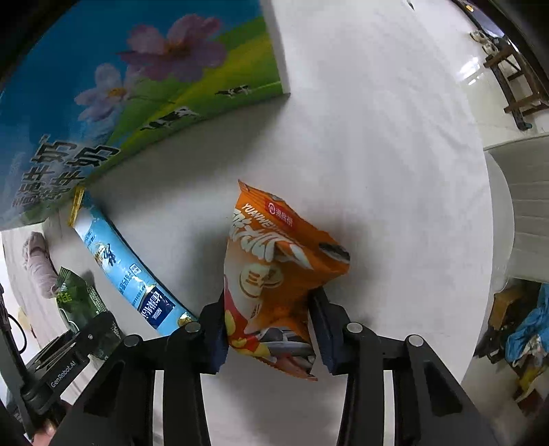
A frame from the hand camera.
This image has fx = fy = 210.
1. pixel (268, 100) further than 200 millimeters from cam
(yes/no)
no
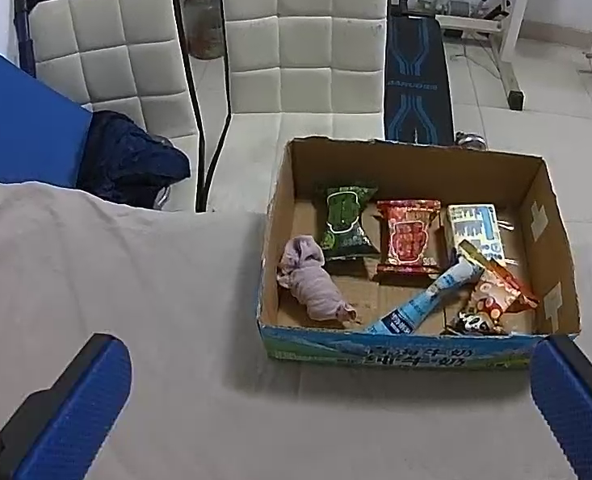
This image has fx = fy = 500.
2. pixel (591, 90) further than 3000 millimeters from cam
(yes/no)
no
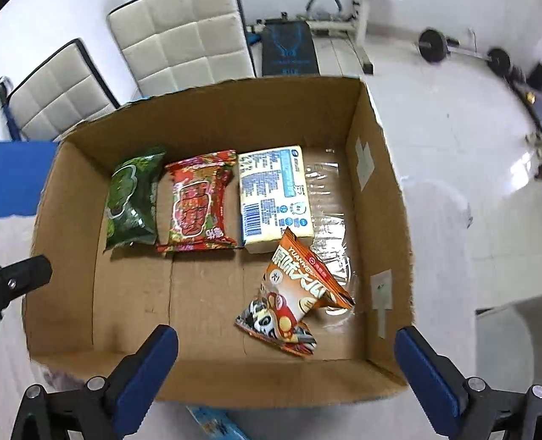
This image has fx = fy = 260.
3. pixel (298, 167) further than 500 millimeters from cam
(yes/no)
no
